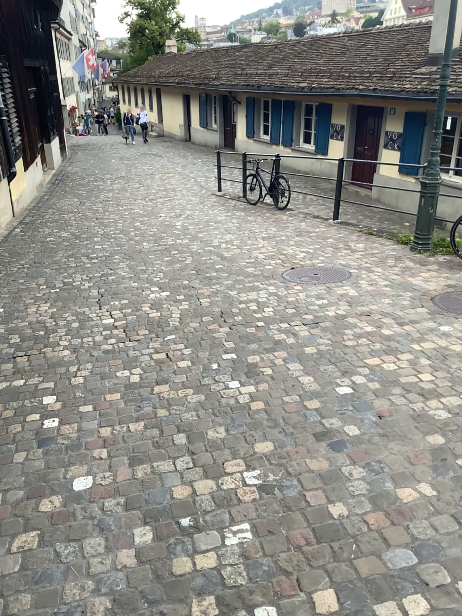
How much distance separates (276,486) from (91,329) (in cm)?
243

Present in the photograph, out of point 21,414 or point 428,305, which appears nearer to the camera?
point 21,414

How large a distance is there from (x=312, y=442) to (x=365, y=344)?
134 centimetres

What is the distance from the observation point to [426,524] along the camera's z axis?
196cm

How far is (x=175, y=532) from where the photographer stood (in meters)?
2.01

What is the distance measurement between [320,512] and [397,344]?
6.12ft

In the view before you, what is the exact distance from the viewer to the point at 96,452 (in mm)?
2568

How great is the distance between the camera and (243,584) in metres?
1.75

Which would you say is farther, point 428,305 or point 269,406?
point 428,305

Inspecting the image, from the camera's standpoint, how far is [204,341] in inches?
153

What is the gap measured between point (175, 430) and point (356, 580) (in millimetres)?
1253

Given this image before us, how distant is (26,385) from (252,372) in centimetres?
148

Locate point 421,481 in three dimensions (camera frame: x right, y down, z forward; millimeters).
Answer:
(824, 777, 2203)

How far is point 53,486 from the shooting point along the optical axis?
2.33 meters

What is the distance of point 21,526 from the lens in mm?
2074

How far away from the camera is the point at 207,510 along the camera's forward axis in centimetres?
212

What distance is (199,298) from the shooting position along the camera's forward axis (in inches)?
189

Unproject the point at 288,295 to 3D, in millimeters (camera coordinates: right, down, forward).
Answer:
(553, -50, 4809)

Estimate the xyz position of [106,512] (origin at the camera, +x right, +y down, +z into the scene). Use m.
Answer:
(-0.52, 0.88, 2.14)

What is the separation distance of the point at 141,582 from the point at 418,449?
4.54ft
